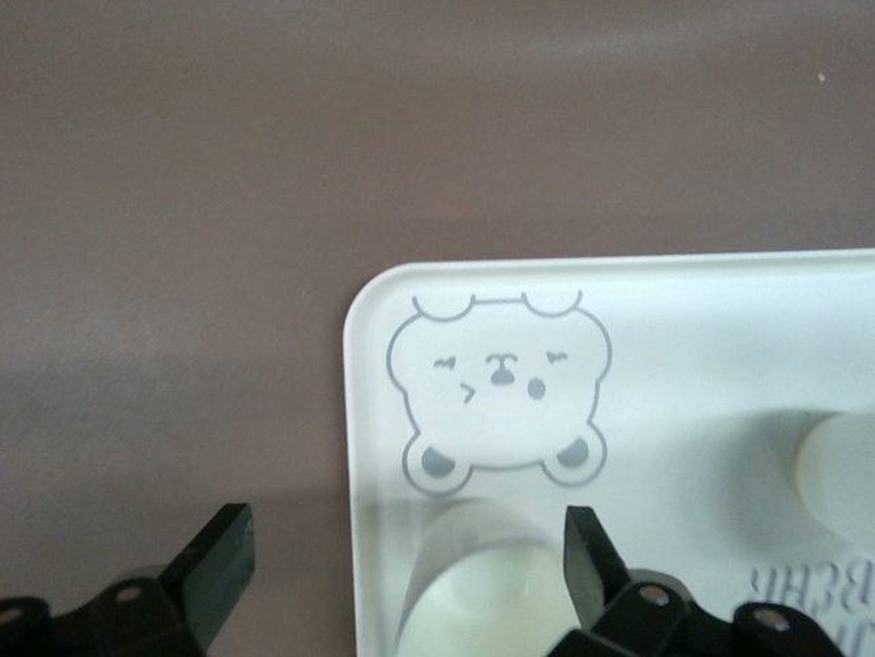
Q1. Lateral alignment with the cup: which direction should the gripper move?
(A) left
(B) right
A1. B

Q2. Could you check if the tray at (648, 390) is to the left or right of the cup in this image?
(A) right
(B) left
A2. B

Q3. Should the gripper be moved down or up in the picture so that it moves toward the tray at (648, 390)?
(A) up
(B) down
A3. A

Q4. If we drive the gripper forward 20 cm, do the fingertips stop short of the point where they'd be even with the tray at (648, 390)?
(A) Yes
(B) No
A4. B

